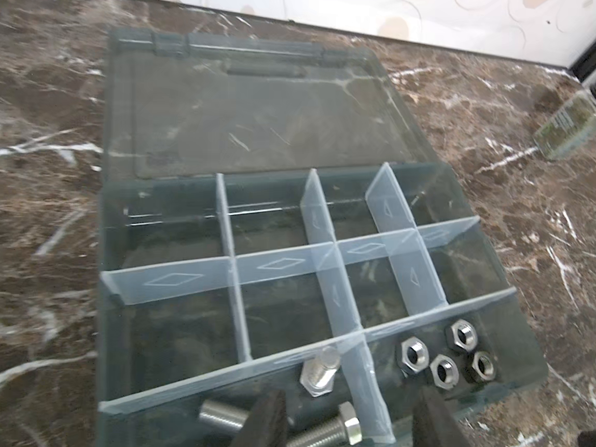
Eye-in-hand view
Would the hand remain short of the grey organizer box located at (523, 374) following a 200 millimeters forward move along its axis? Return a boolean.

False

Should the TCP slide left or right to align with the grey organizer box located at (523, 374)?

Right, that's it.

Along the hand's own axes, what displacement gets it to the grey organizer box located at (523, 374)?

Shift 146 millimeters to the right, 152 millimeters down and 136 millimeters forward.

